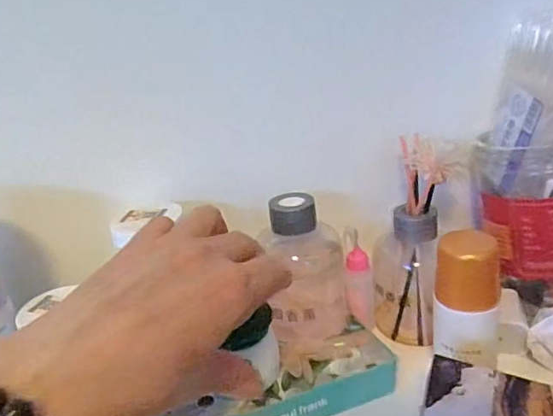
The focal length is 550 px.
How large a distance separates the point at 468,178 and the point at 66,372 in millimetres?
332

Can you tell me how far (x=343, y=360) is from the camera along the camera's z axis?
1.127 feet

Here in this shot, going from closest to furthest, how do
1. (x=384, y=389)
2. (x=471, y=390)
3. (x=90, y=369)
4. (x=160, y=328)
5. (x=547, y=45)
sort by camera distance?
(x=90, y=369) < (x=160, y=328) < (x=471, y=390) < (x=384, y=389) < (x=547, y=45)

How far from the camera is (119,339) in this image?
205mm

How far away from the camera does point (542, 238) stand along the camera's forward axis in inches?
14.60

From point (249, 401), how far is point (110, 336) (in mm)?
140

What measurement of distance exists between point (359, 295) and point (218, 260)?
172 millimetres

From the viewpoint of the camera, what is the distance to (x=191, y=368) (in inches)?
8.75

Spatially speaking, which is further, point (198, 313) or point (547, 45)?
point (547, 45)

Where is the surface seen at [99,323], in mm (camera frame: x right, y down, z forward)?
(-67, 44, 208)

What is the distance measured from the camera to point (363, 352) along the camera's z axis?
0.349 meters

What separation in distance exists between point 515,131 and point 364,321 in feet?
0.553

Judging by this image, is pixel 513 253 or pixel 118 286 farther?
pixel 513 253

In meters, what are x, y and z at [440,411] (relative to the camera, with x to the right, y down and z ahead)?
(0.081, 0.100, 0.272)

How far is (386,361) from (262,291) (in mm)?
121

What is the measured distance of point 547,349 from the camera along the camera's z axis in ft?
1.137

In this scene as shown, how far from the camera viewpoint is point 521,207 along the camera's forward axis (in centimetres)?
37.4

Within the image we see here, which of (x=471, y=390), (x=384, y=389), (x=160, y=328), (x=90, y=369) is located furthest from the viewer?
(x=384, y=389)

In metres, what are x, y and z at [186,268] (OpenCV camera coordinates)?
(-0.039, 0.026, 0.238)

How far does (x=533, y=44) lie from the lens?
1.293ft

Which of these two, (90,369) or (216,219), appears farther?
(216,219)

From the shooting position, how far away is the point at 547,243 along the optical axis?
0.370m

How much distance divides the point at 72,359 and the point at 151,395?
0.033 m
